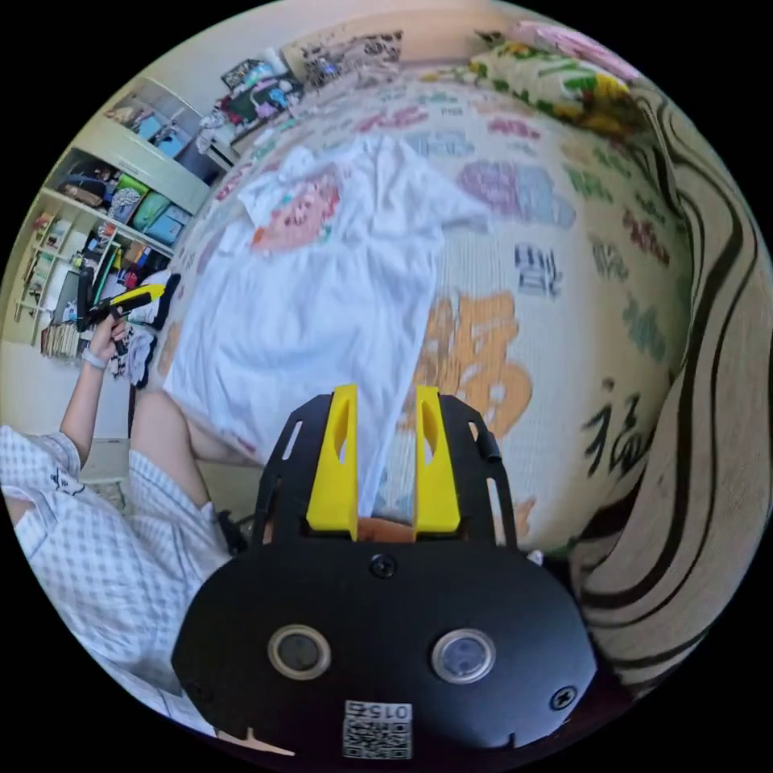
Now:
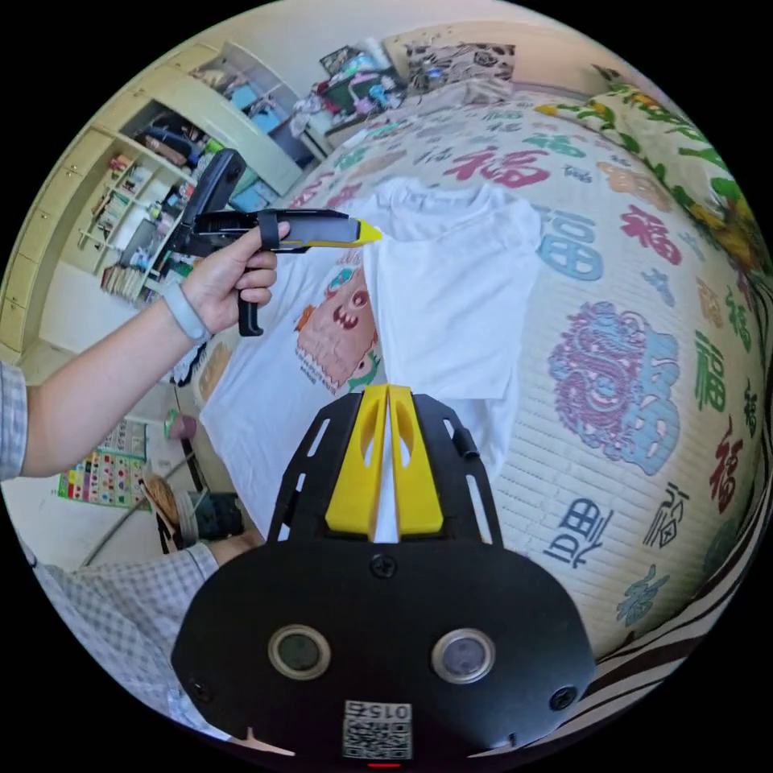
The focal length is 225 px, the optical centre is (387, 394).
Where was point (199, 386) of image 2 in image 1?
[158, 371]
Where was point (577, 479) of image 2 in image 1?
[510, 222]
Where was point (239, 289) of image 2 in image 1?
moved
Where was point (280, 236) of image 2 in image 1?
moved
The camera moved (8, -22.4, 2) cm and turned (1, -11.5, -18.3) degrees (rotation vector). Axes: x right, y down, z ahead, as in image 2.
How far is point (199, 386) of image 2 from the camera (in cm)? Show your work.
In image 1: (158, 371)
Lens distortion: too large to triangulate
Depth by eye ≈ 53.8 cm
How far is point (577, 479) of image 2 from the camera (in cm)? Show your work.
In image 1: (510, 222)
Lens distortion: too large to triangulate
Depth by eye ≈ 15.3 cm
